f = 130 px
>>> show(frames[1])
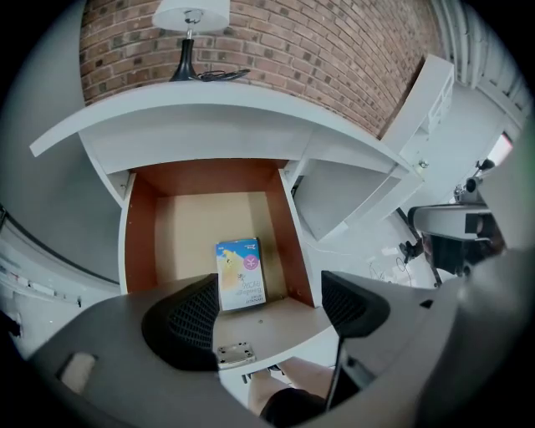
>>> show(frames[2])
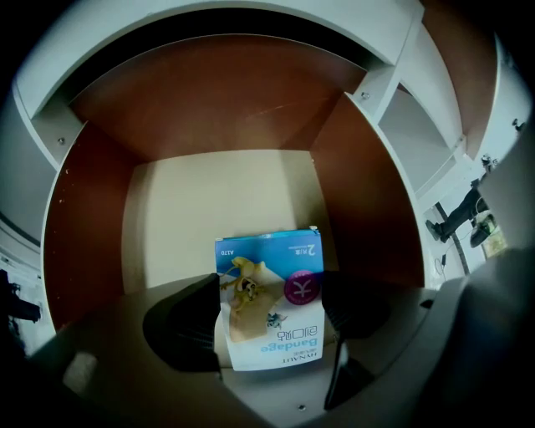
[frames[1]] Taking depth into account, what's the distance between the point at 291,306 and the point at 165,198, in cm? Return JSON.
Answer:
{"answer_cm": 36.3}
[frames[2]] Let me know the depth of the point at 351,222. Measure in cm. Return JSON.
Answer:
{"answer_cm": 12.0}
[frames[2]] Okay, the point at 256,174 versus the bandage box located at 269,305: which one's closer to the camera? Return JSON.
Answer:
{"answer": "bandage box located at 269,305"}
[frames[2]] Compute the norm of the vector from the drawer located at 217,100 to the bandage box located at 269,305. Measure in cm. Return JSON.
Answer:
{"answer_cm": 18.2}
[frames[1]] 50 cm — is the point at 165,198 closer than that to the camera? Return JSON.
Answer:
{"answer": true}
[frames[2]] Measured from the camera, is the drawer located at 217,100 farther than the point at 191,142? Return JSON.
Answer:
{"answer": false}
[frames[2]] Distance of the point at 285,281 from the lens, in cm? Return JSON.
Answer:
{"answer_cm": 8.9}
